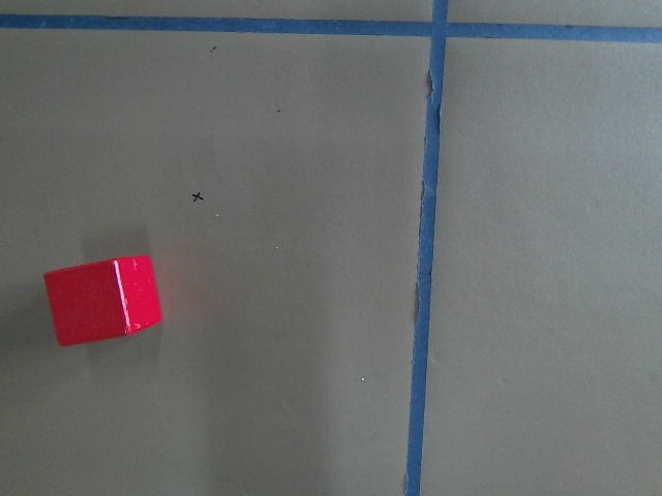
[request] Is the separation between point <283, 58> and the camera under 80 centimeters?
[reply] yes
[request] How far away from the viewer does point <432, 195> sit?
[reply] approximately 33.7 centimeters
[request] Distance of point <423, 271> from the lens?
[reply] approximately 33.8 centimeters
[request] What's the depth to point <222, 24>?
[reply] approximately 34.2 centimeters
